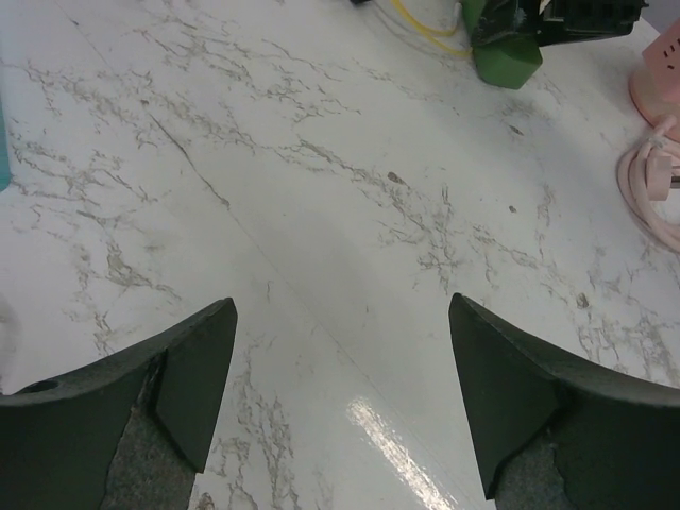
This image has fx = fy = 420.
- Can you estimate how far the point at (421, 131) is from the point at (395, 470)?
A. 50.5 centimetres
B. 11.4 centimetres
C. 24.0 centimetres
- C. 24.0 centimetres
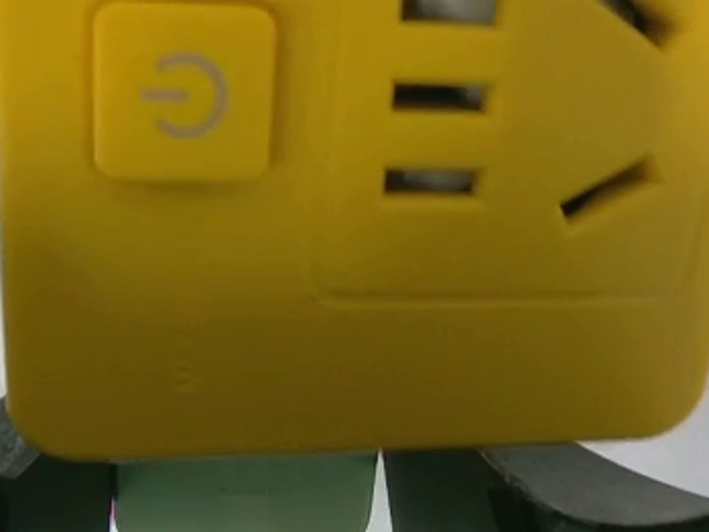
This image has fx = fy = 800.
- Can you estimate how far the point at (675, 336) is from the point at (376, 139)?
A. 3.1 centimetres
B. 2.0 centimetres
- A. 3.1 centimetres
